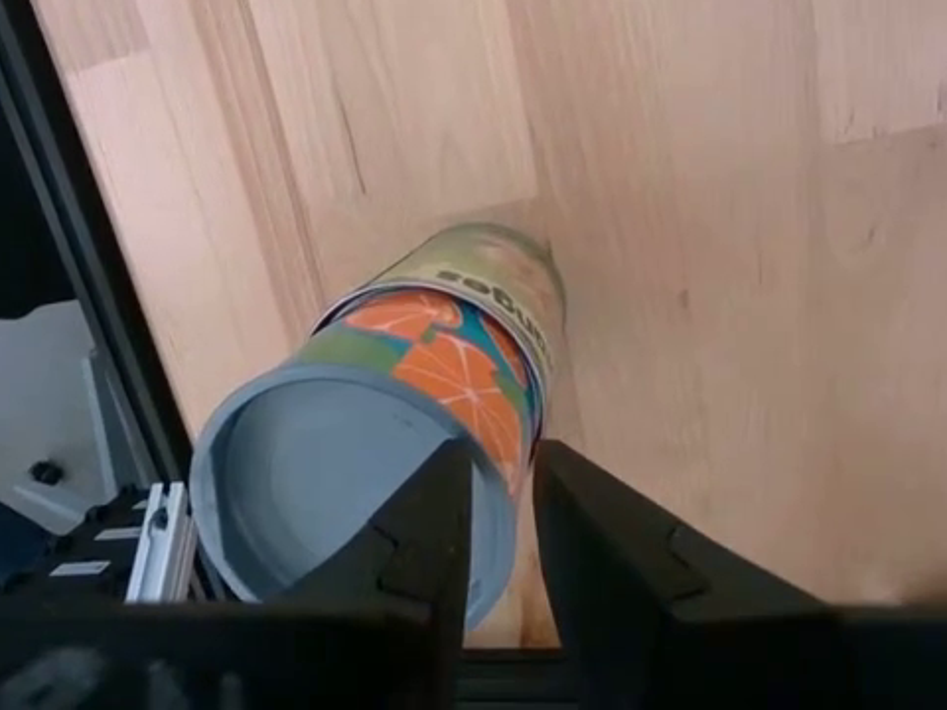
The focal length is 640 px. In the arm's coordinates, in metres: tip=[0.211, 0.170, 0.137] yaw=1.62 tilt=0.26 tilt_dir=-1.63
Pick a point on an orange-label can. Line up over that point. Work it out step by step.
Orange-label can: at (413, 403)
Going straight down, the gripper lands at: (539, 387)
Error right in the picture: about -0.016 m
Error up in the picture: about 0.011 m (measured in the arm's xy plane; from this camera angle, the point appears below the landing spot)
Picture right, in the arm's axes = (cos(yaw), sin(yaw)) = (cos(1.62), sin(1.62)) = (-0.049, 0.999)
Picture up, in the arm's axes = (-sin(yaw), cos(yaw)) = (-0.999, -0.049)
Move = error right * picture right + error up * picture up = -0.016 * (-0.049, 0.999) + 0.011 * (-0.999, -0.049) = (-0.010, -0.017) m
Goal = tip + move = (0.211, 0.170) + (-0.010, -0.017) = (0.201, 0.153) m
Length of the move = sqrt((-0.010)^2 + (-0.017)^2) = 0.01972 m
Lined up before moving (within 0.02 m)? 0.01972 < 0.02, so yes
